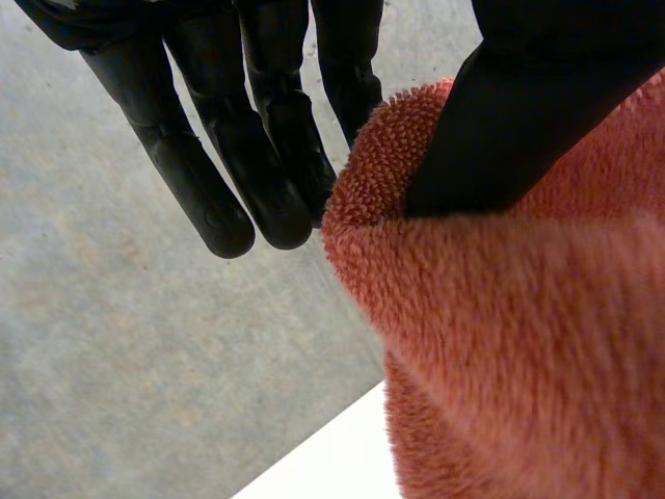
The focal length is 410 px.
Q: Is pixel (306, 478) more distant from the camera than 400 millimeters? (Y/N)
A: Y
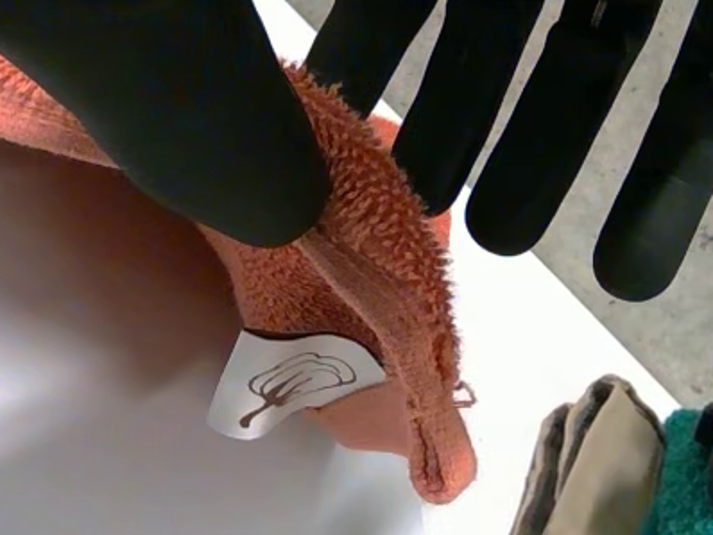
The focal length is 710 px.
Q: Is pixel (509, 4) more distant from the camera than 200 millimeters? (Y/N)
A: N
